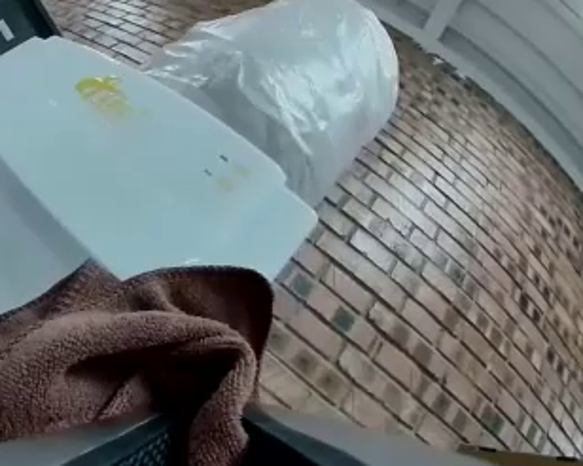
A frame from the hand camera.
Prompt: Check whether the distance from the camera to the surface at column 411, row 374 is below 1000 millimeters. Return a boolean.
Response: true

Prompt: How far does the camera sit from the cloth @ column 116, row 345?
Response: 84 millimeters

Prompt: depth of the surface at column 194, row 135
Response: 147 millimeters

Prompt: What's the straight distance from the surface at column 224, row 427 over to the cloth @ column 116, row 345?
Response: 49 millimeters

